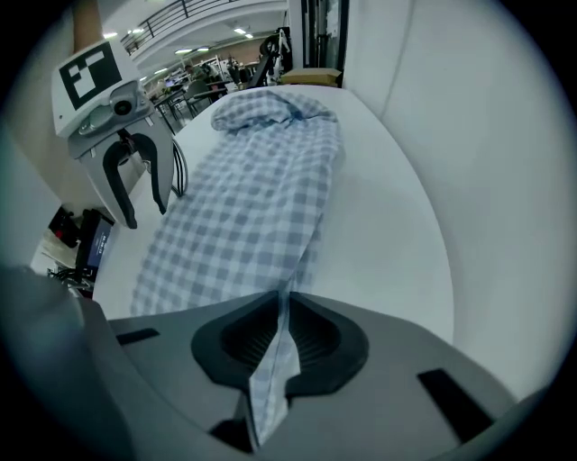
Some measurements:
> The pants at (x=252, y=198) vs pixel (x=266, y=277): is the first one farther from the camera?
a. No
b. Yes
b. Yes
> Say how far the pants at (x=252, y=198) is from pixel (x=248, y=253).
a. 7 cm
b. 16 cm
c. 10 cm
a. 7 cm
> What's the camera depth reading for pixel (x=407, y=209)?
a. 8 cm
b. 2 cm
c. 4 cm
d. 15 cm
d. 15 cm
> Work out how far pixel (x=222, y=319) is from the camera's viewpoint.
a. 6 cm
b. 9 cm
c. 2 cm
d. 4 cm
a. 6 cm
